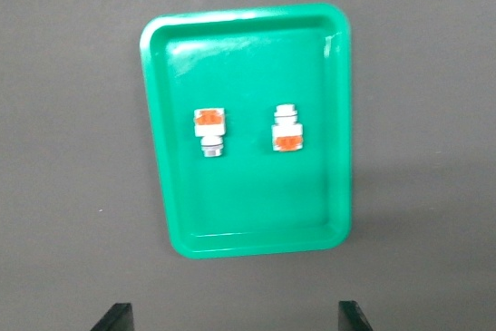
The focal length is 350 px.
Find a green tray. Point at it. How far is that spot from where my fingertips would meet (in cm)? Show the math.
Where the fingertips would meet: pixel (237, 325), depth ≈ 16.4 cm
Green tray: pixel (255, 199), depth ≈ 52.7 cm
Forward = object depth - fingertip depth = 52.7 - 16.4 = 36.3 cm
Right of the fingertips ≈ 0.4 cm
Down from the fingertips ≈ -5.1 cm
Distance = √(forward² + right² + down²) = √(36.3² + 0.4² + (-5.1)²) = 36.7 cm
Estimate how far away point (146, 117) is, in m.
0.490
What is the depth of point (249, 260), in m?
0.556
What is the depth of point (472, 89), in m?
0.488
